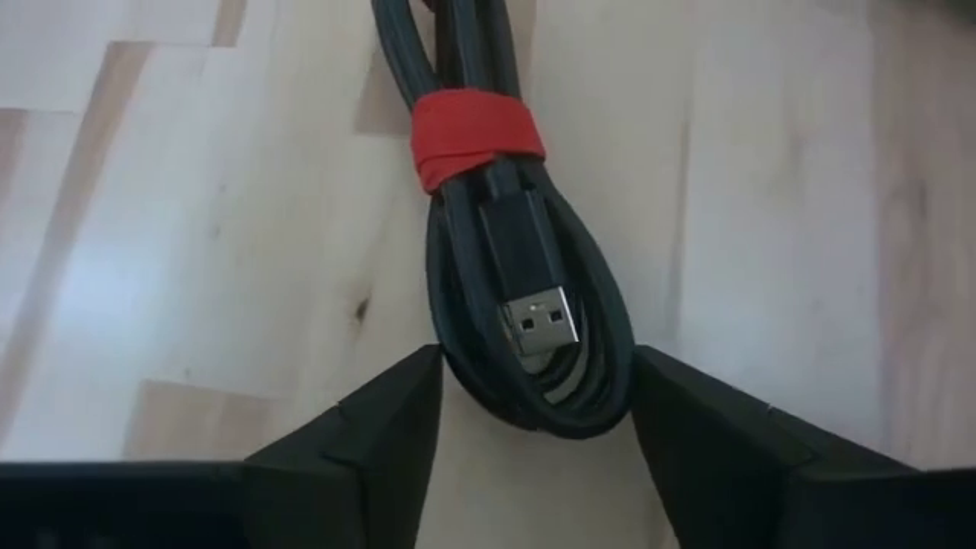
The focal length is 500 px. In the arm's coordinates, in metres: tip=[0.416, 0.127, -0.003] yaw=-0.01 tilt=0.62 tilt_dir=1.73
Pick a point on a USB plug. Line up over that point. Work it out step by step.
USB plug: at (537, 324)
Where the gripper would land: (537, 362)
Gap right in the image ≈ 0.001 m
Gap up in the image ≈ 0.007 m
Image right, in the arm's axes = (cos(yaw), sin(yaw)) = (cos(-0.01), sin(-0.01)) = (1.000, -0.010)
Image up, in the arm's axes = (-sin(yaw), cos(yaw)) = (0.010, 1.000)
Move = gap right × image right + gap up × image up = 0.001 × (1.000, -0.010) + 0.007 × (0.010, 1.000) = (0.001, 0.007) m
Target = tip + move = (0.416, 0.127) + (0.001, 0.007) = (0.417, 0.134) m
Distance to move = √(0.001² + 0.007²) = 0.007 m
Lined up before moving (within 0.02 m)? 0.007 < 0.02, so yes
